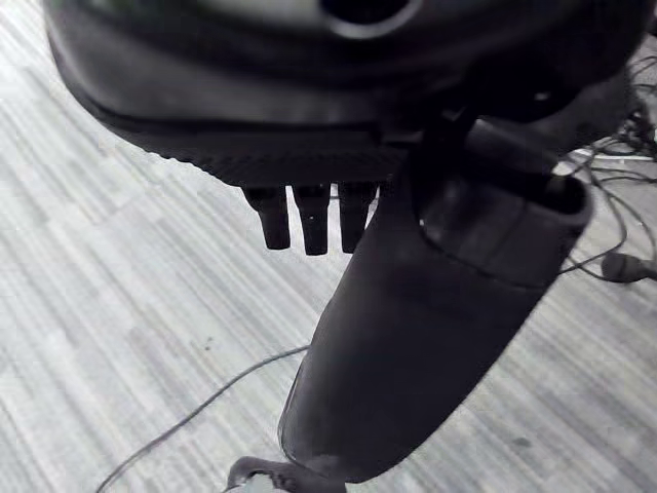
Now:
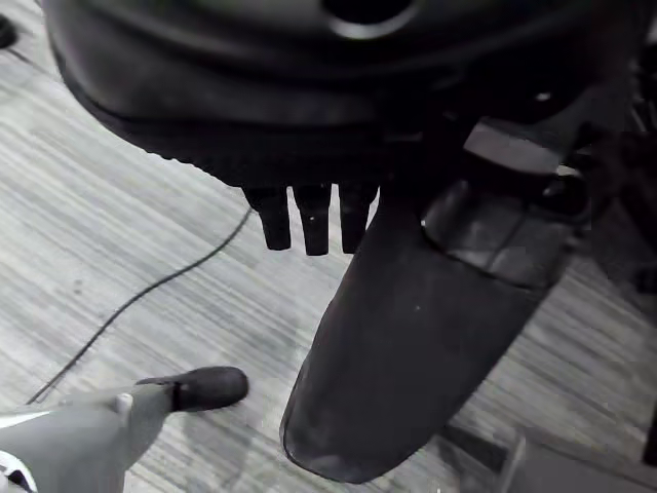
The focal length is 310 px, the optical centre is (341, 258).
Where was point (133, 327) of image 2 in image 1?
[248, 397]
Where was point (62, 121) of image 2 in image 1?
[227, 189]
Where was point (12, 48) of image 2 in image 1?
hidden
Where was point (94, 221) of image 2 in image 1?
[236, 284]
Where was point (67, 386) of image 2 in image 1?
[178, 443]
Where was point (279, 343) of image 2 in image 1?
hidden
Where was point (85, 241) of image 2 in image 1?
[224, 302]
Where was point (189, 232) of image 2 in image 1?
[313, 312]
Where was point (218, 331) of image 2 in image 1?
hidden
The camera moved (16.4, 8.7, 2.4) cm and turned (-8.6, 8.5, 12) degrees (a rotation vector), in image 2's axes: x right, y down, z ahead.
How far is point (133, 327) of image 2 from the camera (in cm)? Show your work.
Same point in image 1: (248, 397)
Lens distortion: small
Without the rotation = (248, 397) rotated by (8.6, -8.5, -12) degrees = (229, 370)
Parallax in x = 229 − 133 = 96 px
Pixels from centre = 229 − 341 = -112 px
Depth = (focal length × move right − pixels from centre × move ahead) / parallax = (310 × 16.4 − (-112) × 2.4) / 96 = (5084 − (-268.8)) / 96 = 5352.8 / 96 = 55.8 cm
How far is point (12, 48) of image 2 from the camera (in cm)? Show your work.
Same point in image 1: hidden, so can't triangulate
Estimated depth ≈ 66.7 cm
